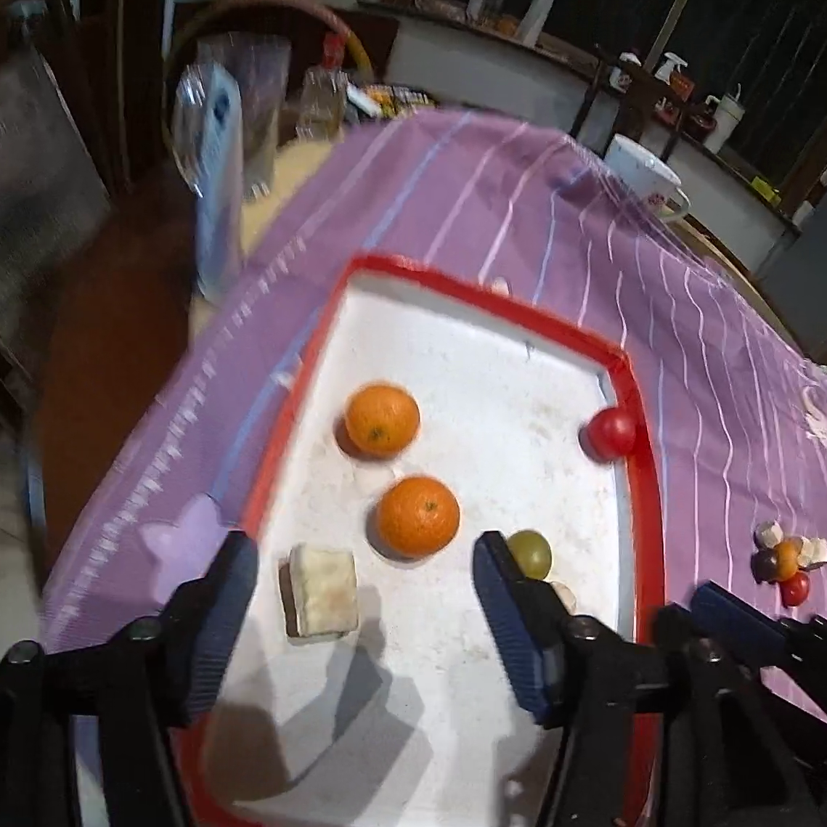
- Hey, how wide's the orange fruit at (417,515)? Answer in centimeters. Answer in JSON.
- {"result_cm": 3.5}
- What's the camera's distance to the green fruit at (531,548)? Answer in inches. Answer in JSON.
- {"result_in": 7.4}
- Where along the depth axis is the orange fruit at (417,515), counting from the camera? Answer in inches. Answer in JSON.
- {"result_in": 7.0}
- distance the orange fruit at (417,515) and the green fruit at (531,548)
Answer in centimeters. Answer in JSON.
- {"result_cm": 5.8}
